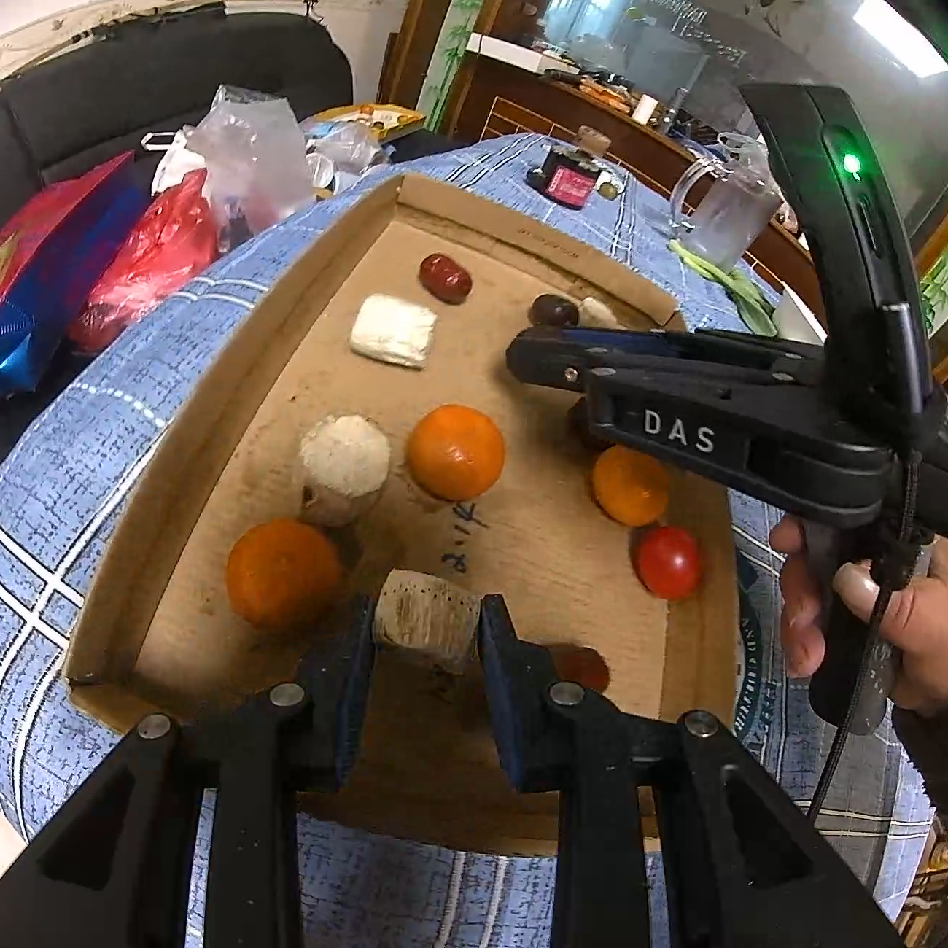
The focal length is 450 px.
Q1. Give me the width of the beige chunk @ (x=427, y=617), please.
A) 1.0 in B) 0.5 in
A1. A) 1.0 in

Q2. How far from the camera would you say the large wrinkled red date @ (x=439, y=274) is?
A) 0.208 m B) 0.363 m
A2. A) 0.208 m

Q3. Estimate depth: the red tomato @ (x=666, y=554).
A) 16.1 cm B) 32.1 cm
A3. A) 16.1 cm

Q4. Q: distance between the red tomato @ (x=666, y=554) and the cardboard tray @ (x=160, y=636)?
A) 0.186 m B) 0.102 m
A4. A) 0.186 m

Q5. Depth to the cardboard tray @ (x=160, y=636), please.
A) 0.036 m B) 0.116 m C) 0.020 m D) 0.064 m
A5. B) 0.116 m

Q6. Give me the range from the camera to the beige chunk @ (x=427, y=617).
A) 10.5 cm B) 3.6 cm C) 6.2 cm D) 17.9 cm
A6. A) 10.5 cm

